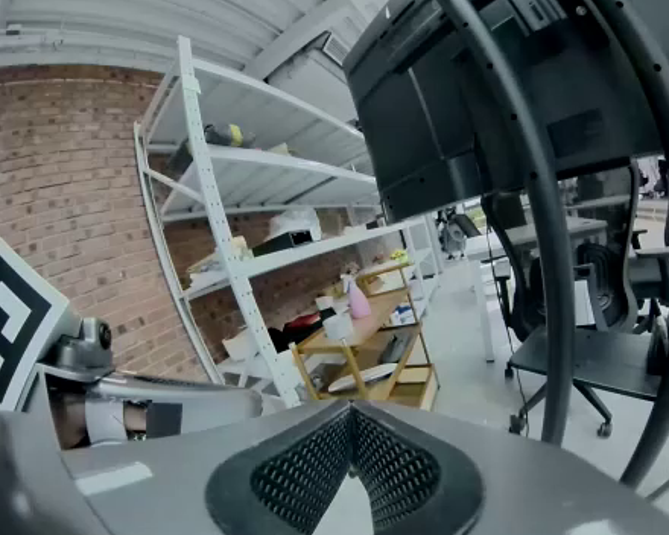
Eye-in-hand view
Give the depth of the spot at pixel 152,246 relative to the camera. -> 106.8 centimetres.
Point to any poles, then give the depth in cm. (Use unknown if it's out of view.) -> 551,271, 24.7 centimetres
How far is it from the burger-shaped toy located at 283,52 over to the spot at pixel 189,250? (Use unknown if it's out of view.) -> unknown
